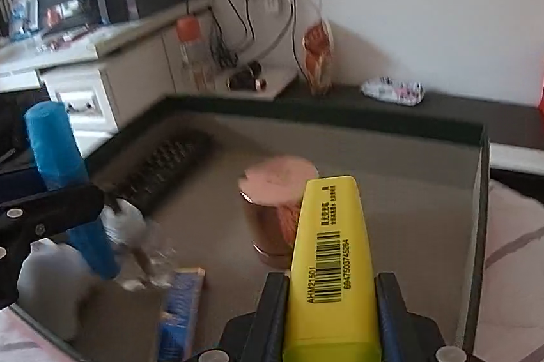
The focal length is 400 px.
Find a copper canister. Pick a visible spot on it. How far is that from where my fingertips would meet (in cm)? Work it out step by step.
Where the fingertips would meet: at (331, 296), depth: about 12.9 cm
Copper canister: at (273, 186), depth: about 21.6 cm
Ahead = object depth - fingertip depth = 21.6 - 12.9 = 8.7 cm
Right of the fingertips: about -3.1 cm
Down from the fingertips: about -3.7 cm
Distance = sqrt(ahead^2 + right^2 + down^2) = sqrt(8.7^2 + (-3.1)^2 + (-3.7)^2) = 9.9 cm
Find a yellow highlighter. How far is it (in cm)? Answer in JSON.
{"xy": [330, 347], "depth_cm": 9.2}
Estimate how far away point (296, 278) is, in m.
0.110
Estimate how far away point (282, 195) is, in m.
0.211
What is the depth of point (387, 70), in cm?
121.2
